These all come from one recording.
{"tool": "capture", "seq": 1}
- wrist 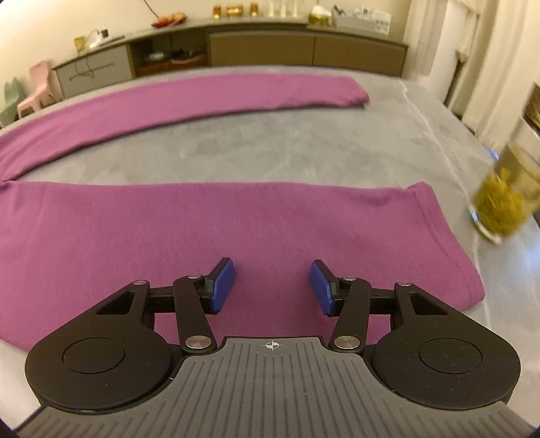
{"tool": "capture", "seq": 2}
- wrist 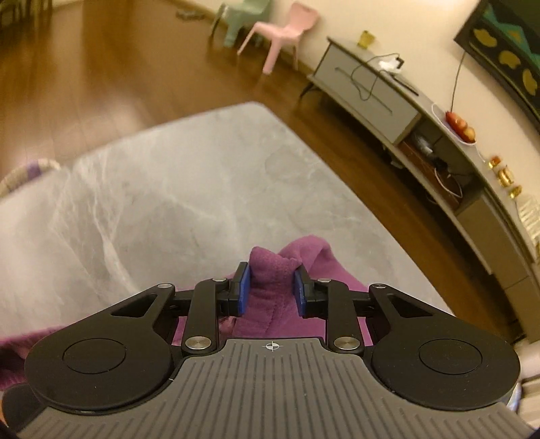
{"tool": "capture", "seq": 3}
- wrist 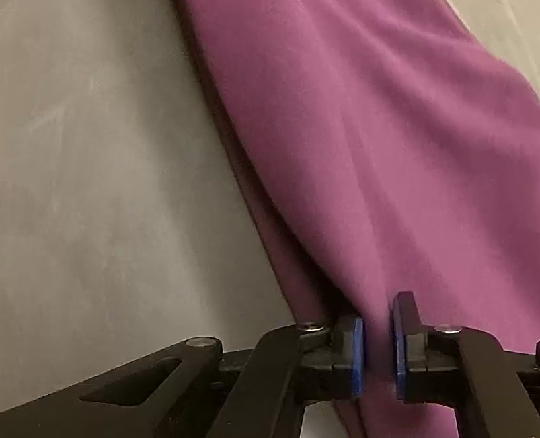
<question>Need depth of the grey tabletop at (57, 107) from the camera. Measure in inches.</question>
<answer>around 5.6in</answer>
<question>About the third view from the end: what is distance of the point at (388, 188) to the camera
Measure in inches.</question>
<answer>around 8.2in</answer>
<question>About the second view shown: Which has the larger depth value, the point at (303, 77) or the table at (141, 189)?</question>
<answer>the point at (303, 77)</answer>
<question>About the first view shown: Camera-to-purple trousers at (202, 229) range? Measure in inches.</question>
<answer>around 7.1in</answer>
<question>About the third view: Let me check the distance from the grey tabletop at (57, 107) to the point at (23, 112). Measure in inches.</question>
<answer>around 0.5in</answer>
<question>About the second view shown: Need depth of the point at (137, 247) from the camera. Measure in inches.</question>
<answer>around 8.9in</answer>
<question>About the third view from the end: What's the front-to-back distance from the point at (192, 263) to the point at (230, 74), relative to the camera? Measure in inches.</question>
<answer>around 8.0in</answer>
